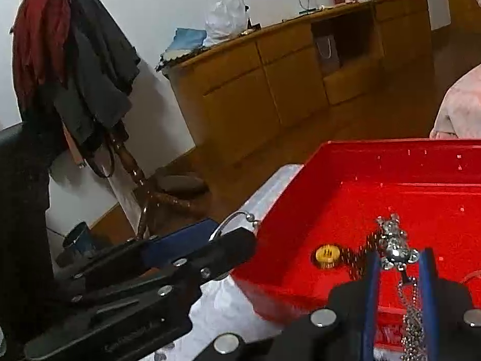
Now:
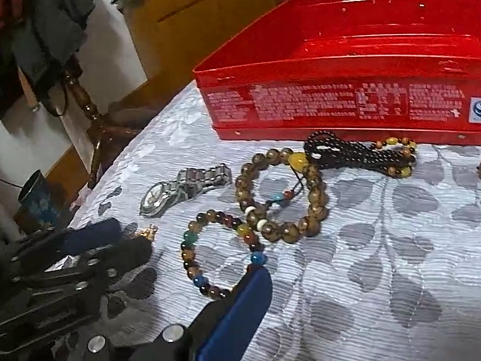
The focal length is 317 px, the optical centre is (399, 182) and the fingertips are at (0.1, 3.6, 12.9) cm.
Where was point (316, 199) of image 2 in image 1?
out of view
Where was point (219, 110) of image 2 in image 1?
[258, 304]
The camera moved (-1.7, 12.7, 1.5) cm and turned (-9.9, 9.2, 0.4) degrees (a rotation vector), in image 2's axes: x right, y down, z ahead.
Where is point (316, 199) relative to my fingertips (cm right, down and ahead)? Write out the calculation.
Match in image 1: out of view, so can't triangulate
Depth ≈ 18.7 cm
Right of the camera = (x - centre x) × depth / focal length = (316 - 399) × 18.7 / 317 = -4.9 cm
Down from the camera = (y - centre y) × depth / focal length = (199 - 182) × 18.7 / 317 = 1.0 cm
Offset = (right, down, depth) - fingertips = (-4.9, 1.0, 18.7) - (0.1, 3.6, 12.9) = (-5.0, -2.6, 5.8) cm
Would closing now pinch that exact spot? no
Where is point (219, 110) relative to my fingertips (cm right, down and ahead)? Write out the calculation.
Match in image 1: (258, 304)
Lens distortion: too large to triangulate
Depth ≈ 22.5 cm
Right of the camera ≈ -14.7 cm
Down from the camera ≈ -5.8 cm
Offset = (right, down, depth) - fingertips = (-14.7, -5.8, 22.5) - (0.1, 3.6, 12.9) = (-14.8, -9.4, 9.6) cm
Would closing now pinch that exact spot? no
